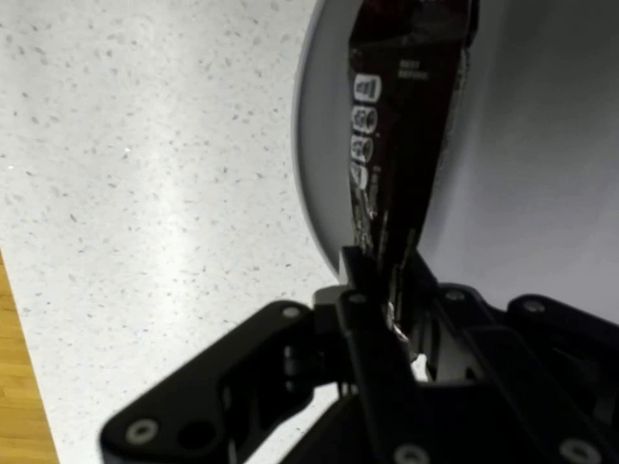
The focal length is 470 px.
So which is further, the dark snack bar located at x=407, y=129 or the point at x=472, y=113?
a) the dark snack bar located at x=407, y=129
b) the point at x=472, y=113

b)

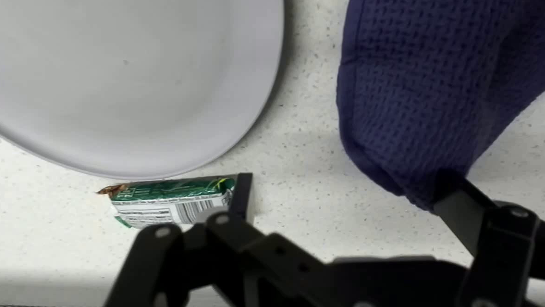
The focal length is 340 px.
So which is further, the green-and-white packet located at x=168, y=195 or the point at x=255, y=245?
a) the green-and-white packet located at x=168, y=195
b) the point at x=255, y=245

a)

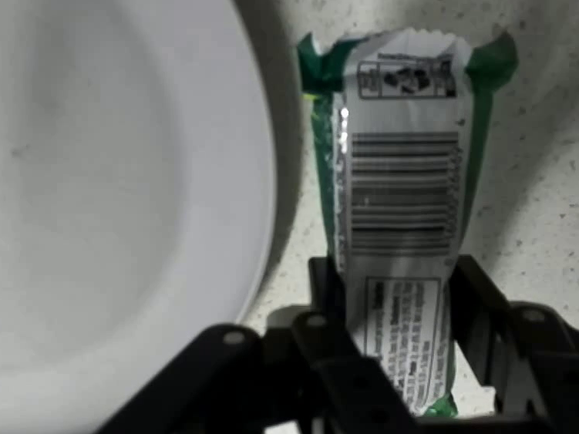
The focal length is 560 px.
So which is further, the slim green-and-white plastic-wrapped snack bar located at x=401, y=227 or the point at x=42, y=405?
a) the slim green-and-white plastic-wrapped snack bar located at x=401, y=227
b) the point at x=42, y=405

b)

